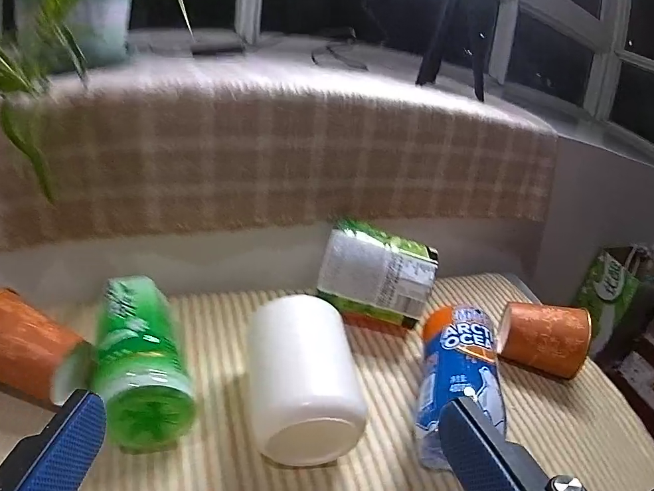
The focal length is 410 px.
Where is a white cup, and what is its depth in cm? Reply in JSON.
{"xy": [308, 411], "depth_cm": 21.8}
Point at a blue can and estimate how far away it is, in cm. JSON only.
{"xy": [459, 333], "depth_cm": 28.5}
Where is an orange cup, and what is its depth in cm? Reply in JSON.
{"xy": [548, 339], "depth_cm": 30.4}
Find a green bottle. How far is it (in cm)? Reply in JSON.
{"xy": [142, 381], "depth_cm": 22.0}
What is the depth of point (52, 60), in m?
0.230
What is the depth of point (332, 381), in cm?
23.3
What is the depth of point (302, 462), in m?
0.244
